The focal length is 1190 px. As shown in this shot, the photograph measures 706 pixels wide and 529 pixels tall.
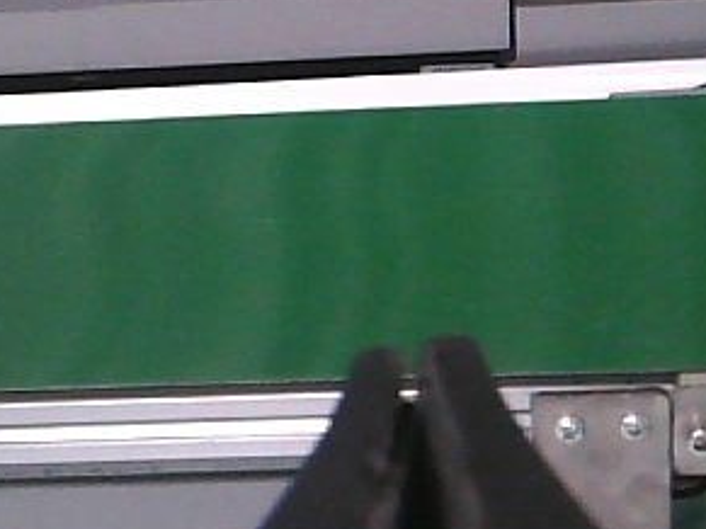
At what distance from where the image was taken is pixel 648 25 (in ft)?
1.95

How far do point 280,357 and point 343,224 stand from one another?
0.207 ft

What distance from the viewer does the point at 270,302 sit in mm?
332

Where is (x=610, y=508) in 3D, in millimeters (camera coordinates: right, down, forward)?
(65, 60, 308)

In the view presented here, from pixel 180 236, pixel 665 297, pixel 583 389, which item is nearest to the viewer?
pixel 583 389

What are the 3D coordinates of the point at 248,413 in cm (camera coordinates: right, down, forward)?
(-2.6, 3.6, 30.6)

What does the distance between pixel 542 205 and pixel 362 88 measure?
25.8 cm

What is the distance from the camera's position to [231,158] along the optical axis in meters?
0.40

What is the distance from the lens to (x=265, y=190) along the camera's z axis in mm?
384

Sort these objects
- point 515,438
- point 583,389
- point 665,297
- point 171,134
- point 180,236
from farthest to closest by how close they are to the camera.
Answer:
point 171,134
point 180,236
point 665,297
point 583,389
point 515,438

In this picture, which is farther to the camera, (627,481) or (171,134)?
(171,134)

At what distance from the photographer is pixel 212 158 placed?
403 mm

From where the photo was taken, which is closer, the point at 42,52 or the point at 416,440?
the point at 416,440

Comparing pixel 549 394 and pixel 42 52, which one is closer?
pixel 549 394

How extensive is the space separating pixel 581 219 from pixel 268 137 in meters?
0.12

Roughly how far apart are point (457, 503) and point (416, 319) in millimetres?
232

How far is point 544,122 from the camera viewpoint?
0.40 m

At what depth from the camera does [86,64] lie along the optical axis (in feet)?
2.05

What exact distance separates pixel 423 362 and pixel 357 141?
295 mm

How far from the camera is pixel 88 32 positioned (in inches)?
24.11

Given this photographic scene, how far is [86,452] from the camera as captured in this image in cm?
31.5

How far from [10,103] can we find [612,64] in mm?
313

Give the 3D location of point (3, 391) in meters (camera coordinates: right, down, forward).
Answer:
(-0.088, 0.031, 0.313)
